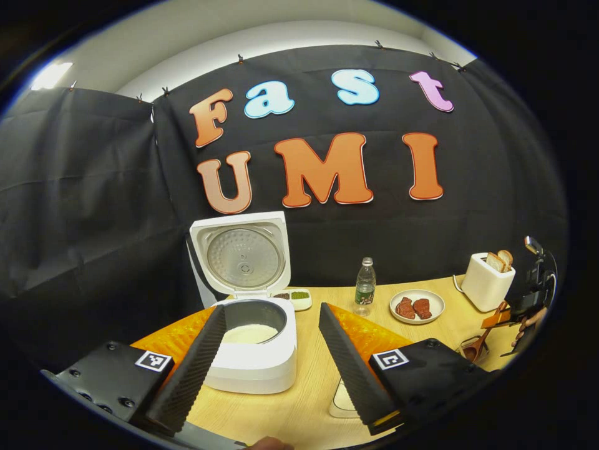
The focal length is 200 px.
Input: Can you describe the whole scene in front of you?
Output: A light wooden table holds an open white rice cooker, a plastic bottle, a dish of reddish-brown food and a white toaster with bread in it. Behind it hangs a black cloth with colorful letters on it. Two gripper fingers with orange sides and square black-and-white markers reach in from the bottom of the view.
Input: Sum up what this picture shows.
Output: A fisheye view from a gripper shows a wooden table with kitchen appliances and food in front of a black curtain decorated with large letters.
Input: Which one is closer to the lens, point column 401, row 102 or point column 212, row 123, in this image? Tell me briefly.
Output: Point column 401, row 102, I think.
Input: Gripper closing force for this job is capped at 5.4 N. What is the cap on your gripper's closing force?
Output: 5.4 N
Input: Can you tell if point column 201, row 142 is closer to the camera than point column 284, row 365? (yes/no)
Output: no
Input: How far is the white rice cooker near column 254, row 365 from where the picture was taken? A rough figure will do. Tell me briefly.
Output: It's roughly 24 cm from the lens.
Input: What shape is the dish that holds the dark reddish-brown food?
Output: The dish is round.
